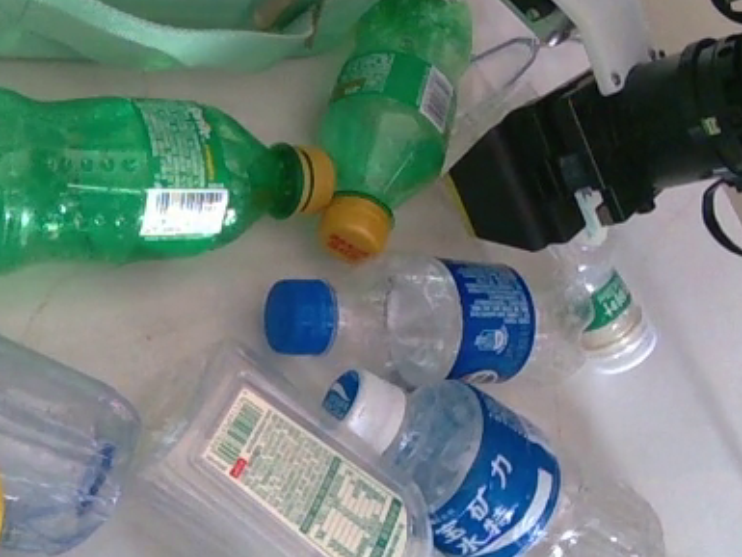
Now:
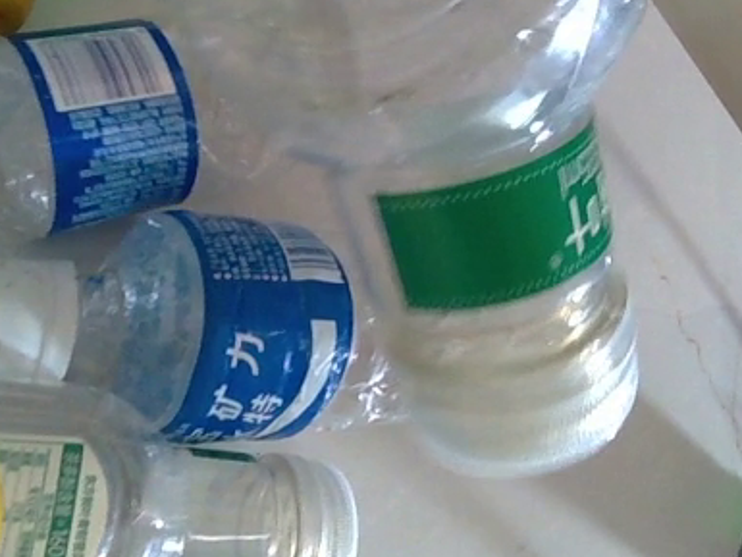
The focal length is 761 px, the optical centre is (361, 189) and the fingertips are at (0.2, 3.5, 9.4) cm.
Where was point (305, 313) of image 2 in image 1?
[533, 461]
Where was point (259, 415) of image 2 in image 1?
[494, 525]
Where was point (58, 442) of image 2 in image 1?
[391, 494]
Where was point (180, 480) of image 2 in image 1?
out of view
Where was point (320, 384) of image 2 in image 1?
[535, 519]
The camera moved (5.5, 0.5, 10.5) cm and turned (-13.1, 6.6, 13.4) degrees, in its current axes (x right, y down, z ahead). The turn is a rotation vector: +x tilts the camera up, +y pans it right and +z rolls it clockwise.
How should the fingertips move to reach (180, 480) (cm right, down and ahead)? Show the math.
Same point in image 1: out of view, so can't triangulate
Estimated depth ≈ 18.0 cm
Right of the camera = (x - centre x) * depth / focal length = (180 - 361) * 18.0 / 761 = -4.3 cm
Down from the camera = (y - centre y) * depth / focal length = (480 - 189) * 18.0 / 761 = 6.9 cm
Offset = (right, down, depth) - fingertips = (-4.3, 6.9, 18.0) - (0.2, 3.5, 9.4) = (-4.5, 3.4, 8.6) cm
Is that point where the fingertips would close? no
